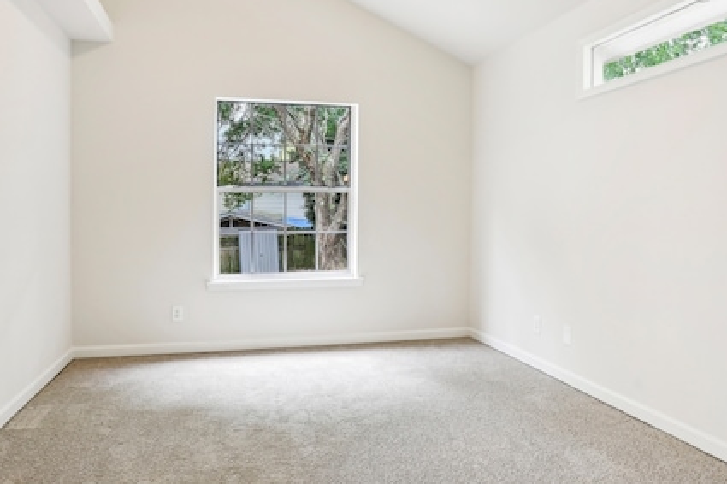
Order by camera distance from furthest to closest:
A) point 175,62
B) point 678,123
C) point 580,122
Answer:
point 175,62, point 580,122, point 678,123

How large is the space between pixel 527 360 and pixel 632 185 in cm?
157

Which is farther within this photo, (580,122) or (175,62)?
(175,62)

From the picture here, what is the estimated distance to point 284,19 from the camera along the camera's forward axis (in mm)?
4423

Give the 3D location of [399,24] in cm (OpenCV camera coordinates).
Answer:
(31, -187, 464)

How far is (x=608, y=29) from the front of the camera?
3.22 m

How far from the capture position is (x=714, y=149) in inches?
101

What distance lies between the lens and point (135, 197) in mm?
4157

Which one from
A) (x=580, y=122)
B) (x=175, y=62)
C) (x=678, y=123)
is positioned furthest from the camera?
(x=175, y=62)

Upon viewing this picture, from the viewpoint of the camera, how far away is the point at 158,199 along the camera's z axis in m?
4.21

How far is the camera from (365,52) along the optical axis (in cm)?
461

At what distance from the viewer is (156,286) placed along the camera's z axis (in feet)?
13.9

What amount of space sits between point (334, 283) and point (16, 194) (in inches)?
95.0

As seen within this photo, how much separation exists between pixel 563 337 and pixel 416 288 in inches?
57.7

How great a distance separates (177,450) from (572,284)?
2580mm

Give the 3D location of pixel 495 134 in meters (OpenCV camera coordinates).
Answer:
(1.10, -0.90, 4.53)

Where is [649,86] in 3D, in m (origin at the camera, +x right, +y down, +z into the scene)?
(1.54, -0.84, 2.93)

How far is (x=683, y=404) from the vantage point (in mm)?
2725

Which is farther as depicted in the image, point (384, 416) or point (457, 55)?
point (457, 55)

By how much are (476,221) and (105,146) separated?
3.11m

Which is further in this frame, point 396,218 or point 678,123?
point 396,218

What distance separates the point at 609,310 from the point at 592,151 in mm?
982

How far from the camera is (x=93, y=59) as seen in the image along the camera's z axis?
13.2 ft
